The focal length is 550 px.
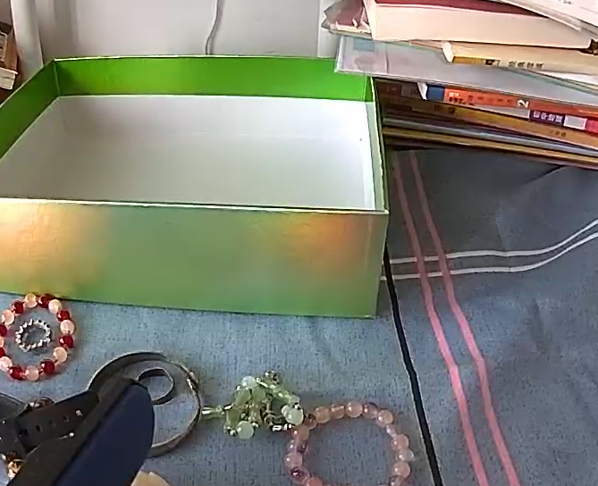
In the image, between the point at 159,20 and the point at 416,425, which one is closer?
the point at 416,425

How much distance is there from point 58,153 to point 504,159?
0.368m

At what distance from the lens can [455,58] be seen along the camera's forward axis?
1.171 ft

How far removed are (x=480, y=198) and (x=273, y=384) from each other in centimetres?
21.4

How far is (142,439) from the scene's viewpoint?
0.337 feet

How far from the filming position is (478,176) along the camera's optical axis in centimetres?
39.9

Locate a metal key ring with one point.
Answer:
(167, 384)

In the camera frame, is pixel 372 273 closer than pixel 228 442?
No

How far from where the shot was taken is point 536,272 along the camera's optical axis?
31.8 cm

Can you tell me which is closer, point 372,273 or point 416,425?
point 416,425

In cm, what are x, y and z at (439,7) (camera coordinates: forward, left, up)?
(33.9, -9.1, 16.0)

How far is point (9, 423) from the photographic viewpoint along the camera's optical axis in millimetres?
211

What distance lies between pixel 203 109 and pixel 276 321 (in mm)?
216

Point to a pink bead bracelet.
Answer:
[350,453]

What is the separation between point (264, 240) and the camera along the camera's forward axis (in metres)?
0.268

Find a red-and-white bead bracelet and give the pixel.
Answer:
[30, 337]

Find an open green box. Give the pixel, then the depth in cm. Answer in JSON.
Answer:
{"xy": [163, 241], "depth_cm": 27.2}

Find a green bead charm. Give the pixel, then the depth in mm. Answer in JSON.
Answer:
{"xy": [258, 402], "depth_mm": 251}

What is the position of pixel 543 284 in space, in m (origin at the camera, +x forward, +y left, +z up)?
(0.307, -0.146, -0.026)

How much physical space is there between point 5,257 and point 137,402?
0.773ft

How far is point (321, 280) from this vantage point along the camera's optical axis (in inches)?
11.18

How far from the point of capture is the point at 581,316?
288 millimetres
